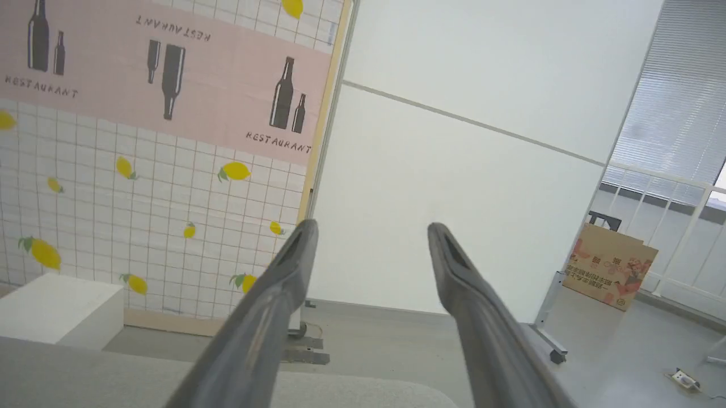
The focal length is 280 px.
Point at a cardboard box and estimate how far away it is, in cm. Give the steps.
Location: (610, 266)
Edge pixels: (595, 299), (622, 234)
Apparent span = sqrt((622 - 595)**2 + (299 - 234)**2) = 70 px
Physical span ~ 48.3 cm
Depth = focal length * physical span / apparent span = 280 * 48.3 / 70 = 193.2 cm
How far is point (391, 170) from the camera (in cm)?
101.2
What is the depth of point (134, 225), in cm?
77.2
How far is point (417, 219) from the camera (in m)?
1.077
